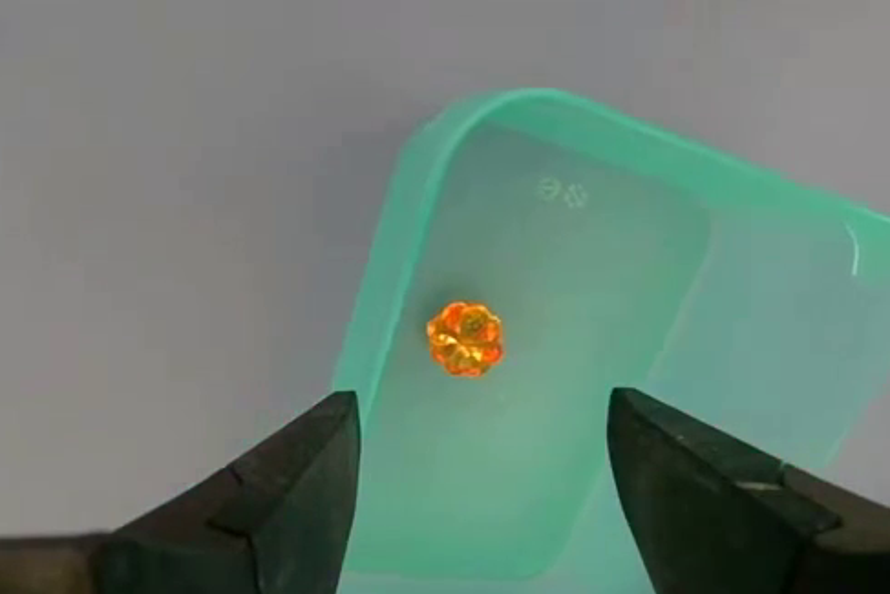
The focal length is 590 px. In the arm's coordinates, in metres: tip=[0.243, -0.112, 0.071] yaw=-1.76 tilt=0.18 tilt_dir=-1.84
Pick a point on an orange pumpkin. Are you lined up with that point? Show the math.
Orange pumpkin: pixel (465, 339)
Where the gripper would land: (415, 297)
Gap right in the image ≈ 0.013 m
Gap up in the image ≈ -0.010 m
Image right, in the arm's axes = (cos(yaw), sin(yaw)) = (cos(-1.76), sin(-1.76)) = (-0.188, -0.982)
Image up, in the arm's axes = (-sin(yaw), cos(yaw)) = (0.982, -0.188)
Move = gap right × image right + gap up × image up = 0.013 × (-0.188, -0.982) + (-0.010) × (0.982, -0.188) = (-0.012, -0.011) m
Target = tip + move = (0.243, -0.112) + (-0.012, -0.011) = (0.231, -0.123) m
Length of the move = √((-0.012)² + (-0.011)²) = 0.016 m
Lined up (within 0.02 m)? 0.016 < 0.02, so yes
